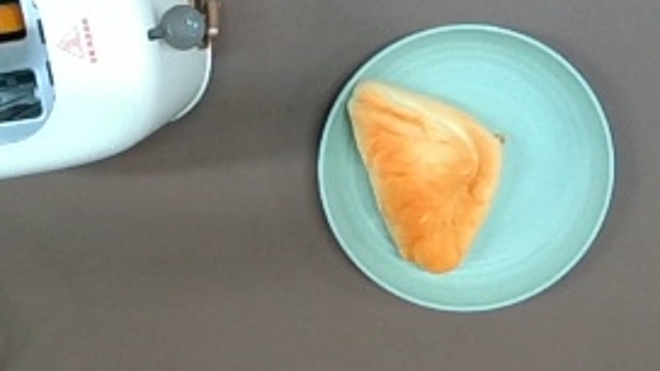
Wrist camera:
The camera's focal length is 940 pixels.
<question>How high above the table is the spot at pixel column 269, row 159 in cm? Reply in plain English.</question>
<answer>It's 0.0 cm up.</answer>
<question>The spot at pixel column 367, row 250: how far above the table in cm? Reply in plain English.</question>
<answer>It's 1.6 cm up.</answer>
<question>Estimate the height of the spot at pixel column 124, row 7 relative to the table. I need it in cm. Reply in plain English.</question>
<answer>Its height is 15.6 cm.</answer>
